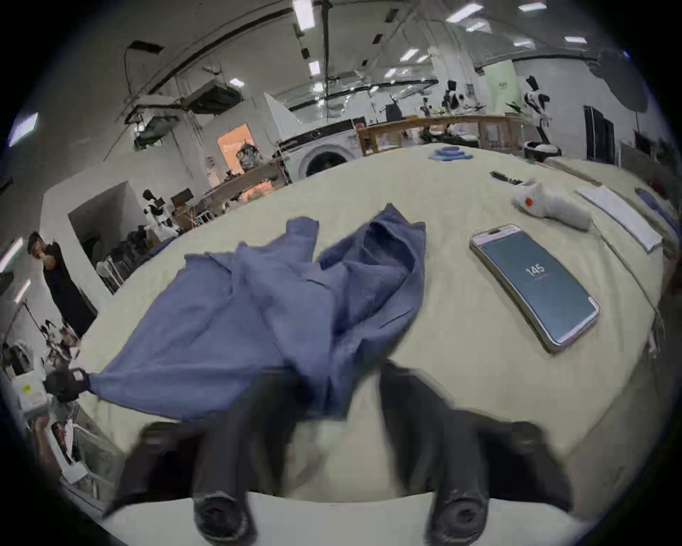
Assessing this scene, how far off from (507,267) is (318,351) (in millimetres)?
180

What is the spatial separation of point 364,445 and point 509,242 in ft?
0.75

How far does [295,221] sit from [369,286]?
0.26 m

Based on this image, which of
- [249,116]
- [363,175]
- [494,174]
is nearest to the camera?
[494,174]

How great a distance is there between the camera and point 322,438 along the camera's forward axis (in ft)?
0.34

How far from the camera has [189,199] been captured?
4.40 metres

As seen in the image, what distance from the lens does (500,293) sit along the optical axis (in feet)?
0.46

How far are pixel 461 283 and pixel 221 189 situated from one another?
188.7 cm

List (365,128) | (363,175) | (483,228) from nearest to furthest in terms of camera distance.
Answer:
1. (483,228)
2. (363,175)
3. (365,128)

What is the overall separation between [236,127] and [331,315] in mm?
7146

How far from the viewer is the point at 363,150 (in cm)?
135.8

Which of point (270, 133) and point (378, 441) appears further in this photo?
point (270, 133)

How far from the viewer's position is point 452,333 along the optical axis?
13.2 centimetres

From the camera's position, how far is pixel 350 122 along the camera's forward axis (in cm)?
122.9

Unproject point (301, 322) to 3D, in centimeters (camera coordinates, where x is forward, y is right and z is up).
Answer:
(11.3, -2.3, -2.9)

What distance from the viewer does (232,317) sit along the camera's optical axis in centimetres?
21.7

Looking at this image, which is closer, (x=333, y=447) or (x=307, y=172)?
(x=333, y=447)

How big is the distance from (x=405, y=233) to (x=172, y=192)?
651.6cm

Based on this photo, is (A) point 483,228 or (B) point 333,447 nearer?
(B) point 333,447

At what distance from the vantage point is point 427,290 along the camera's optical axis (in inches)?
6.86

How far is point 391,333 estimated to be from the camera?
0.365 ft

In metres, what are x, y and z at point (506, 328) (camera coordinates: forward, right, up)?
(0.114, 0.124, -0.041)

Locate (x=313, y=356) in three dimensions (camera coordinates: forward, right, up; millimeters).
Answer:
(97, -14, -42)
